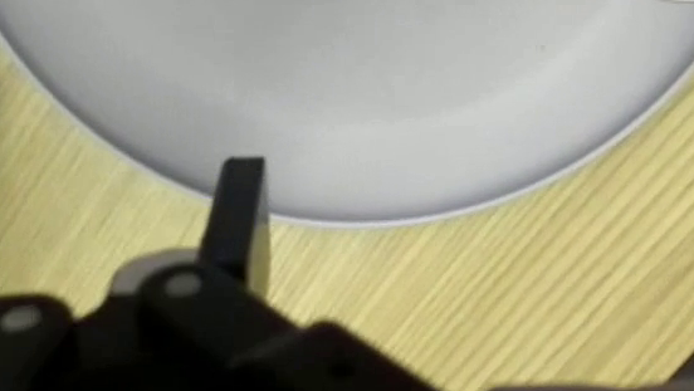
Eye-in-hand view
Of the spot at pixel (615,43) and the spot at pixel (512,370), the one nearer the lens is the spot at pixel (615,43).
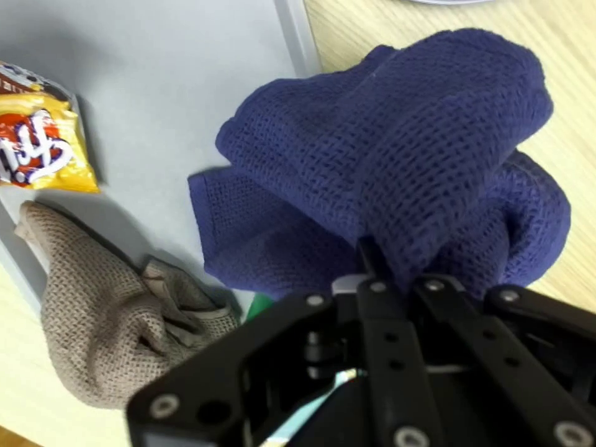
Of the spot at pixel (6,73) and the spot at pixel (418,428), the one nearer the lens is the spot at pixel (418,428).
